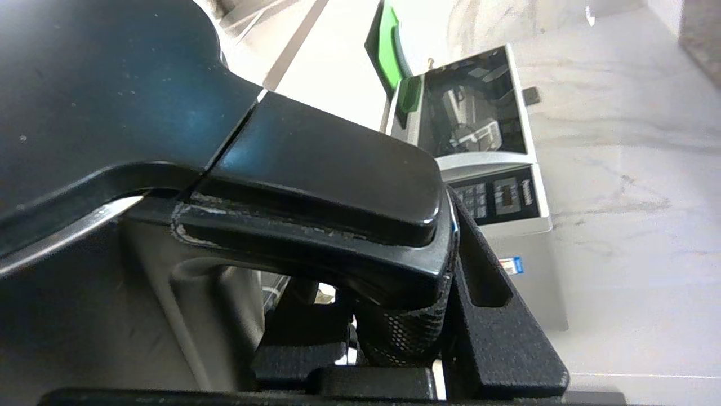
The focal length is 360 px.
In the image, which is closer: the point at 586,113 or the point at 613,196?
the point at 613,196

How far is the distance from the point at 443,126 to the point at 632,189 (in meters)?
0.520

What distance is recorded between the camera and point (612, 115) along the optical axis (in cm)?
102.9

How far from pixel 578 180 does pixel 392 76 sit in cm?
54.8

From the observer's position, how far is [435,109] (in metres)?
0.762

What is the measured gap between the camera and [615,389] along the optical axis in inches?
25.60

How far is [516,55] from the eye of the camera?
1.421m

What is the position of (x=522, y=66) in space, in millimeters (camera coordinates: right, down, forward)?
(595, -528, 1350)

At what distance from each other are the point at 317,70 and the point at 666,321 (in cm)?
78.4

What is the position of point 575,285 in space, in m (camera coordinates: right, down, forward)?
(0.459, 0.163, 0.785)

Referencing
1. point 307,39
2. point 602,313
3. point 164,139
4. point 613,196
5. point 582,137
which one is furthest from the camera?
point 582,137

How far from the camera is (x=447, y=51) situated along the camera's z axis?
5.210ft

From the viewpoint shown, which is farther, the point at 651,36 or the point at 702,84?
the point at 651,36

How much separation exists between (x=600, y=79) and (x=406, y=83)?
2.270 feet

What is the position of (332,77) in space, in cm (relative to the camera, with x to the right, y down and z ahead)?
(-5.4, -24.1, 67.0)

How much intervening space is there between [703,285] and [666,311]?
0.084 m

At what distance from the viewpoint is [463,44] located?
1.556 metres

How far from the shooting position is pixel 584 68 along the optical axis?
1.206 metres

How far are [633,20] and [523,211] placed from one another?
124.1 centimetres

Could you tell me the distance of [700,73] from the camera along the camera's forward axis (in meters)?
0.989

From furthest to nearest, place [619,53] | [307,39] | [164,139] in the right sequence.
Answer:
1. [619,53]
2. [307,39]
3. [164,139]

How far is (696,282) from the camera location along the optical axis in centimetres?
69.3

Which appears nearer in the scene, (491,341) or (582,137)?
(491,341)
